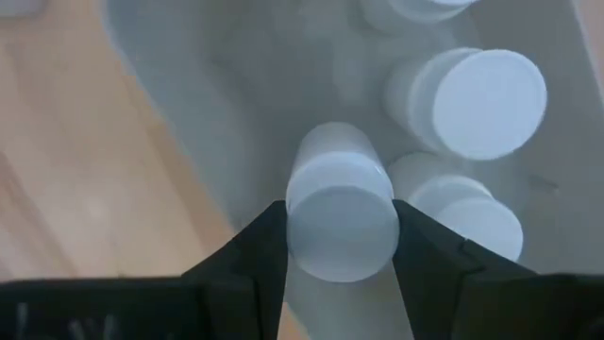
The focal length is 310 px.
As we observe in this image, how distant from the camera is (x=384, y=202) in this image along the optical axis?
0.085m

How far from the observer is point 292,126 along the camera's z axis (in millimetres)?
159

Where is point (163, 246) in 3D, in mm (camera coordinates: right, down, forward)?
(-89, 49, 194)

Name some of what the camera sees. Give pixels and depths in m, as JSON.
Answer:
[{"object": "white pill bottle", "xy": [340, 212], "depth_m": 0.087}, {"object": "basket", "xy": [237, 105], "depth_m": 0.161}]

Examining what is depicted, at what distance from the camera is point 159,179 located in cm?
18.1

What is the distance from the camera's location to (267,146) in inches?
6.55

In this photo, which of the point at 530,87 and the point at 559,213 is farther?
the point at 559,213

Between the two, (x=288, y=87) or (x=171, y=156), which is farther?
(x=171, y=156)

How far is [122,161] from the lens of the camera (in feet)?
0.586

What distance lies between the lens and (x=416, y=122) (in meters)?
0.101

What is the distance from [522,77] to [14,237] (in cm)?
28.3

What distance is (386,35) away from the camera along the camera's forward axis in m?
0.141

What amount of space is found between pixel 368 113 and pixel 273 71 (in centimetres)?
5.2

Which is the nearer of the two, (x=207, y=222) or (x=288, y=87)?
(x=288, y=87)

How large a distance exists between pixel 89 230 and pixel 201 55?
0.440ft

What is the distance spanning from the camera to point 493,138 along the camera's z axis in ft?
0.305

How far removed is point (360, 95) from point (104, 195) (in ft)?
0.534

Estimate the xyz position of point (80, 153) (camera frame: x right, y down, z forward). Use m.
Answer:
(-0.131, -0.010, 0.178)
